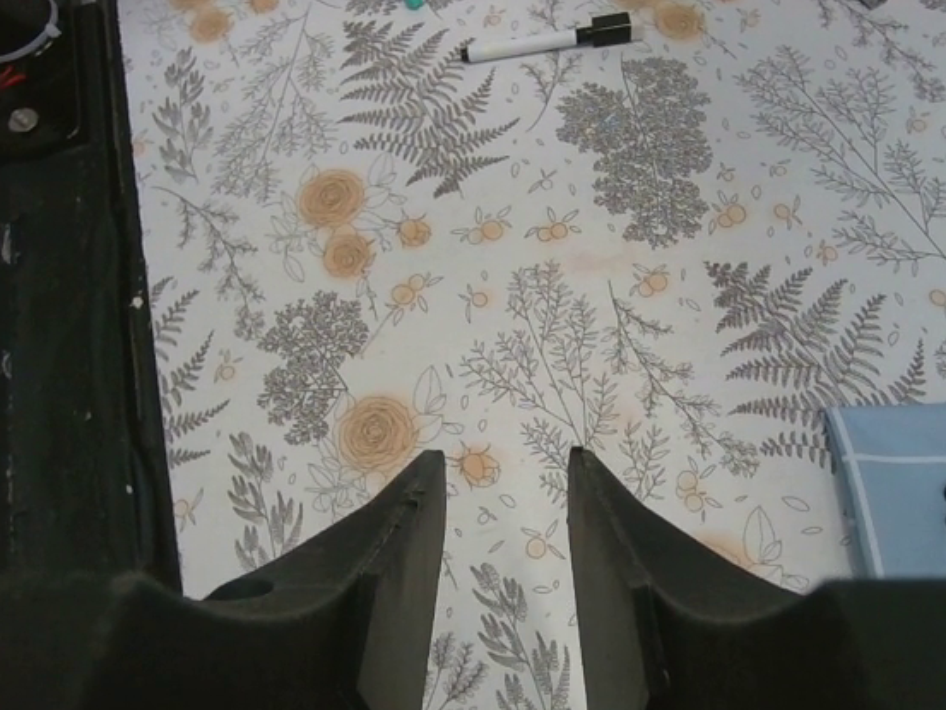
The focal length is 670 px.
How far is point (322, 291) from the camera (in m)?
0.368
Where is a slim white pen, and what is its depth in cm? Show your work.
Position in the image: (611, 29)
Endpoints: (463, 54), (637, 25)
Size in the image = sqrt((637 - 463)^2 + (54 - 25)^2) = 176 px
Real size ≈ 10.6 cm
Distance = focal length * real size / size in the image = 670 * 10.6 / 176 = 40.4 cm
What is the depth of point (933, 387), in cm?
31.8
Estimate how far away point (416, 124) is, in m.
0.402
